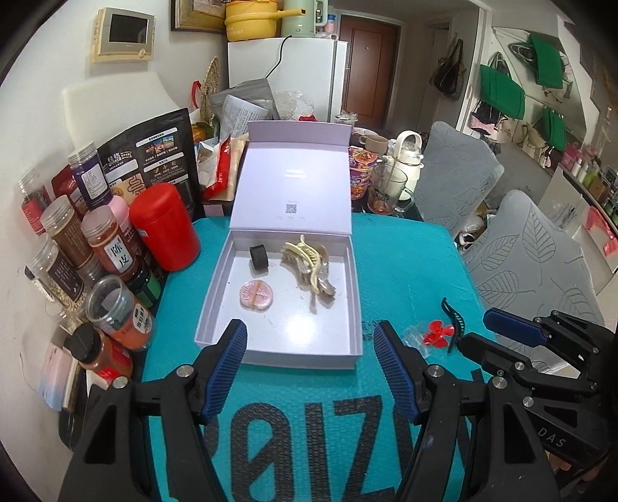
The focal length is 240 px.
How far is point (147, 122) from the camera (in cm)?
30.9
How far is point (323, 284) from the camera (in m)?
0.380
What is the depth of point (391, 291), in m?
0.413
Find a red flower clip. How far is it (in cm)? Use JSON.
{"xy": [435, 333], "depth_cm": 33.3}
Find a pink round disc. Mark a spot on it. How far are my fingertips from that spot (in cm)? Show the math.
Where the fingertips would meet: at (307, 323), depth ~ 13.1 cm
Pink round disc: at (256, 295), depth ~ 38.0 cm
Ahead = object depth - fingertip depth = 38.0 - 13.1 = 24.9 cm
Right of the fingertips ~ -8.3 cm
Down from the fingertips ~ 2.1 cm
Straight-line distance = sqrt(ahead**2 + right**2 + down**2) = sqrt(24.9**2 + (-8.3)**2 + 2.1**2) = 26.3 cm
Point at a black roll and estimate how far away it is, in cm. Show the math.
Location: (259, 258)
Edge pixels: (256, 246), (263, 272)
Span in the image = sqrt((263 - 256)**2 + (272 - 246)**2) = 27 px
True span ~ 4.8 cm
Depth = focal length * true span / span in the image = 240 * 4.8 / 27 = 42.7 cm
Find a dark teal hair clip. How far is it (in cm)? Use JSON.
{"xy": [456, 319], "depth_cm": 35.7}
